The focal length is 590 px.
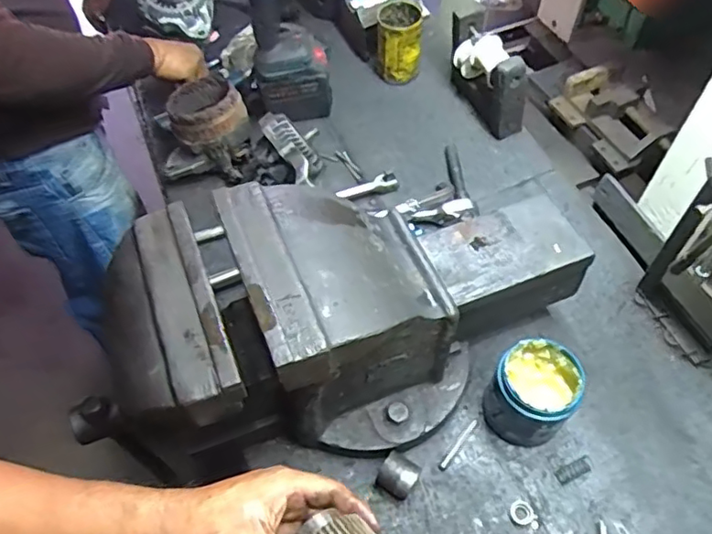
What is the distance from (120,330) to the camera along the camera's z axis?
1.667 feet

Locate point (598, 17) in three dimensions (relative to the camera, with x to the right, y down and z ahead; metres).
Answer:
(0.959, -0.988, 2.355)

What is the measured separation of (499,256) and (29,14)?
2.349 feet

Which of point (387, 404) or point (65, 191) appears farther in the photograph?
point (65, 191)

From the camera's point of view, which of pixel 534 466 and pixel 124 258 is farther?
pixel 534 466

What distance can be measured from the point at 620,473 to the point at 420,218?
16.22 inches

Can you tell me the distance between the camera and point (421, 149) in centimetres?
99.7

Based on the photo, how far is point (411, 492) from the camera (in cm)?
66.1

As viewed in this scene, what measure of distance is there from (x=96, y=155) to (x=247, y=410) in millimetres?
610

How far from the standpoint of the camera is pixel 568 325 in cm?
79.0

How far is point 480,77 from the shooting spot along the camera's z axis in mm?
984

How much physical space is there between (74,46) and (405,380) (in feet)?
2.10

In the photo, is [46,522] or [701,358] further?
[701,358]

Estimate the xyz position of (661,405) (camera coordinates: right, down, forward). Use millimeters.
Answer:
(374, 170, 729)

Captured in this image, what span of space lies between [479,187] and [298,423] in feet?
1.57

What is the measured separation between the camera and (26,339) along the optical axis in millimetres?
1690

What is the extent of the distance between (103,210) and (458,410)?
0.72 metres

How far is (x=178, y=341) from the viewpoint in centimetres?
47.7

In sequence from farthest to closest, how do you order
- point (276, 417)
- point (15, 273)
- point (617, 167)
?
point (15, 273) > point (617, 167) > point (276, 417)

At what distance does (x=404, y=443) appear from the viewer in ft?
2.24

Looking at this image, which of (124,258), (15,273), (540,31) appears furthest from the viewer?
(15,273)

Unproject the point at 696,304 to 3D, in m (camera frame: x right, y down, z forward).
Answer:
(0.435, 0.049, 0.760)

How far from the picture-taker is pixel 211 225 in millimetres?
857
